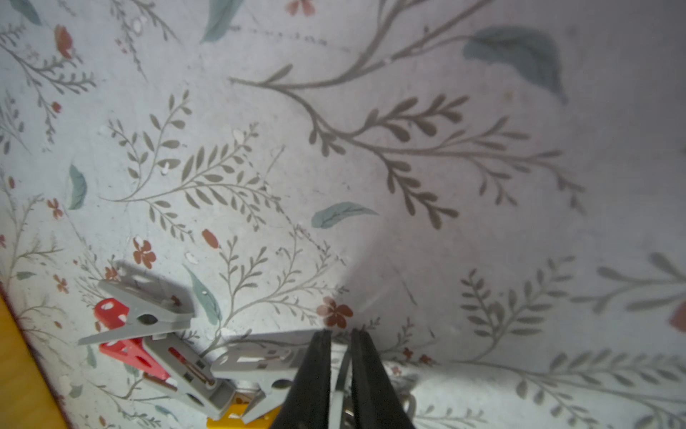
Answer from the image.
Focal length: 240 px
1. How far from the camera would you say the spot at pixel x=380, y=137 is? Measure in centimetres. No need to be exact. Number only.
8
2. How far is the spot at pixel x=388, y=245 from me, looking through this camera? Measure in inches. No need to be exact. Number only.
3
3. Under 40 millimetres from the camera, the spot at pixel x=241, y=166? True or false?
False.
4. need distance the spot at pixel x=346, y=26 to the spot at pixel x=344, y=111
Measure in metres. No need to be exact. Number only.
0.02
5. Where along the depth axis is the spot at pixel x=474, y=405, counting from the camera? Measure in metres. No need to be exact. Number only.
0.09
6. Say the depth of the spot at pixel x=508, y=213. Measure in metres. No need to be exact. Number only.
0.07
